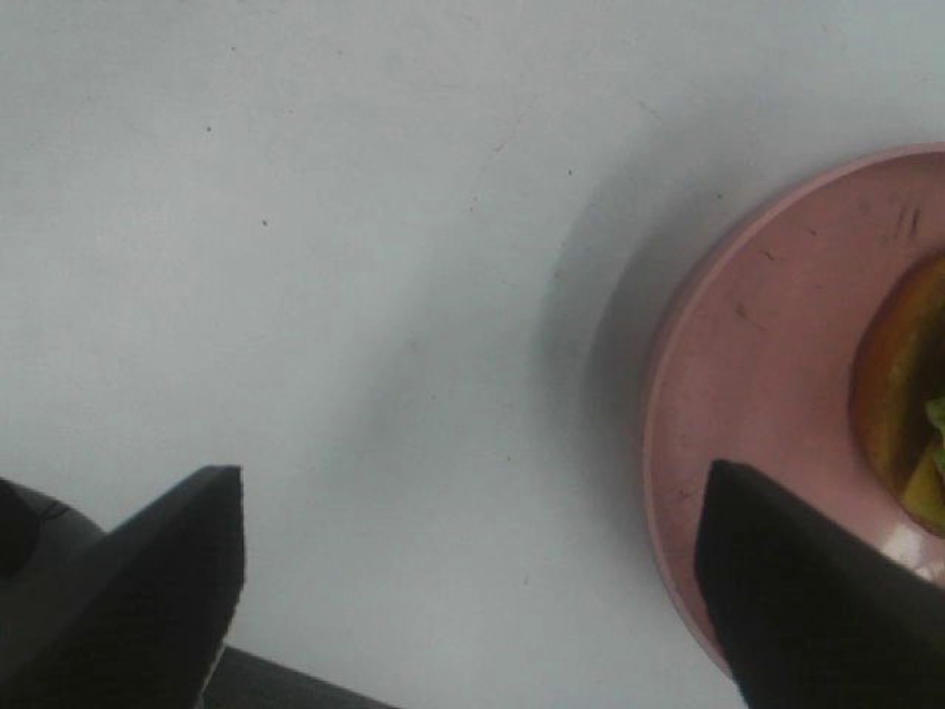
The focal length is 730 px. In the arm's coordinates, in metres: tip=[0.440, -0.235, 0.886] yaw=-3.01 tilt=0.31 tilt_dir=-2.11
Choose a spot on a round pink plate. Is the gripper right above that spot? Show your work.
Round pink plate: at (753, 383)
Going straight down, the gripper lands at: (387, 368)
Error right in the picture ≈ 0.132 m
Error up in the picture ≈ -0.006 m
Picture right, in the arm's axes = (cos(yaw), sin(yaw)) = (cos(-3.01), sin(-3.01)) = (-0.991, -0.131)
Picture up, in the arm's axes = (-sin(yaw), cos(yaw)) = (0.131, -0.991)
Move = error right × picture right + error up × picture up = 0.132 × (-0.991, -0.131) + (-0.006) × (0.131, -0.991) = (-0.132, -0.011) m
Target = tip + move = (0.440, -0.235) + (-0.132, -0.011) = (0.308, -0.246) m
Length of the move = √((-0.132)² + (-0.011)²) = 0.132 m
Lined up (within 0.02 m)? 0.132 ≥ 0.02, so no
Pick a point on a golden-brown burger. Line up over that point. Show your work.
Golden-brown burger: at (904, 398)
Going straight down, the gripper lands at: (387, 368)
Error right in the picture ≈ 0.161 m
Error up in the picture ≈ -0.005 m
Picture right, in the arm's axes = (cos(yaw), sin(yaw)) = (cos(-3.01), sin(-3.01)) = (-0.991, -0.131)
Picture up, in the arm's axes = (-sin(yaw), cos(yaw)) = (0.131, -0.991)
Move = error right × picture right + error up × picture up = 0.161 × (-0.991, -0.131) + (-0.005) × (0.131, -0.991) = (-0.160, -0.016) m
Target = tip + move = (0.440, -0.235) + (-0.160, -0.016) = (0.280, -0.251) m
Length of the move = √((-0.160)² + (-0.016)²) = 0.161 m
Lined up before moving (within 0.02 m)? 0.161 ≥ 0.02, so no
